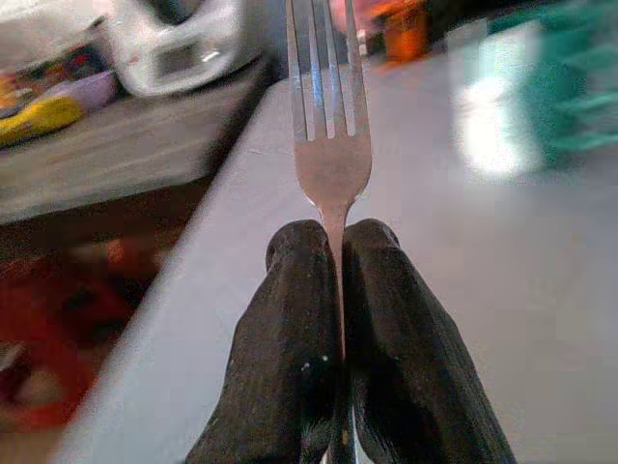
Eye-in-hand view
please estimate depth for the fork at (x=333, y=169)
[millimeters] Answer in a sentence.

Along the camera's viewing axis, the fork at (x=333, y=169) is 111 millimeters out.

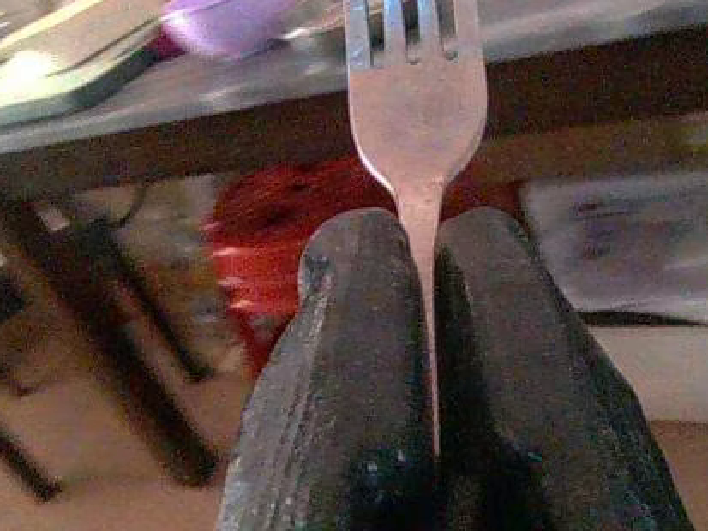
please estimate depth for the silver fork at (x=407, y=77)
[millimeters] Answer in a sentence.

Along the camera's viewing axis, the silver fork at (x=407, y=77) is 116 millimeters out.

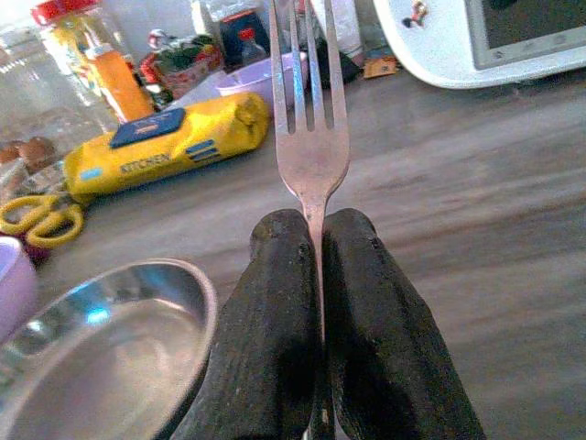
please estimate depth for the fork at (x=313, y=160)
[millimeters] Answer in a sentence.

Along the camera's viewing axis, the fork at (x=313, y=160) is 116 millimeters out.

